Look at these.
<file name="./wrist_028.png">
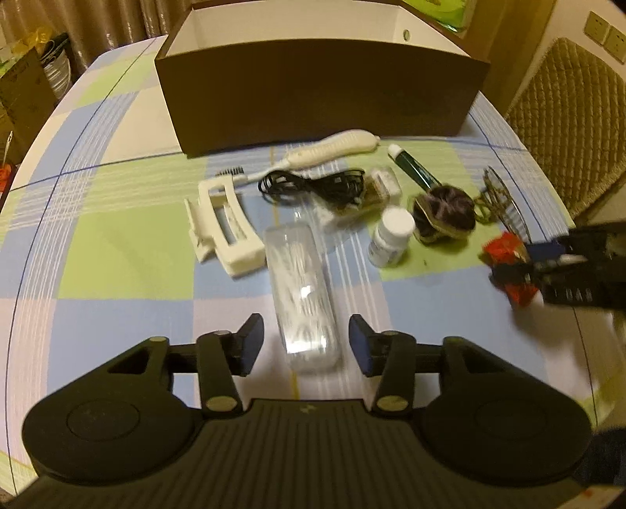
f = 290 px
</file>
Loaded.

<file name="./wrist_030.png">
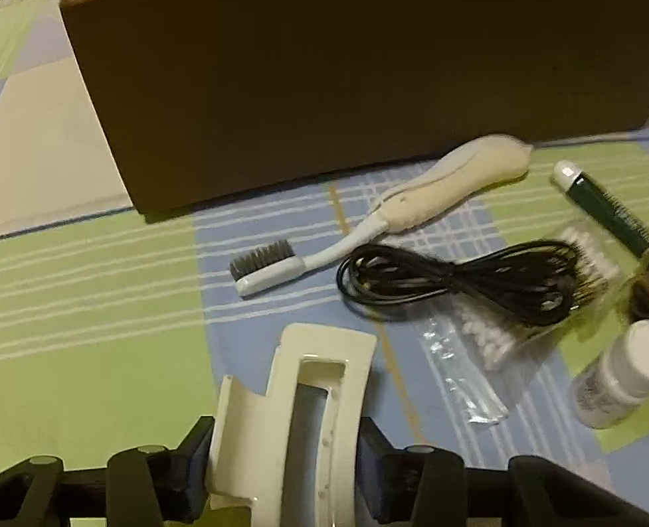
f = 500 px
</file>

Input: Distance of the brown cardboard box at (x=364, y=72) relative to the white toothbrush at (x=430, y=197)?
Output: ~64 mm
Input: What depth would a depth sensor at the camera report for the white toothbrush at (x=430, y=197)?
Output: ~219 mm
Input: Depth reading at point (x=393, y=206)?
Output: ~214 mm
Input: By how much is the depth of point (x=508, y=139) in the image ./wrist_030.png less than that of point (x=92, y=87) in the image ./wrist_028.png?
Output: 113 mm
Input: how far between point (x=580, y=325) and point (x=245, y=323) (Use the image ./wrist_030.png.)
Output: ~144 mm
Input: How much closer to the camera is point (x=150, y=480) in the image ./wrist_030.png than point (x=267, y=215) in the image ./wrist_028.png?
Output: 157 mm
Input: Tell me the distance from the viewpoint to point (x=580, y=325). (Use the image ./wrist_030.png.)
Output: ~197 mm
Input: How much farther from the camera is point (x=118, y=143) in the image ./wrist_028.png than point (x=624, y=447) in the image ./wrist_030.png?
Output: 116 mm
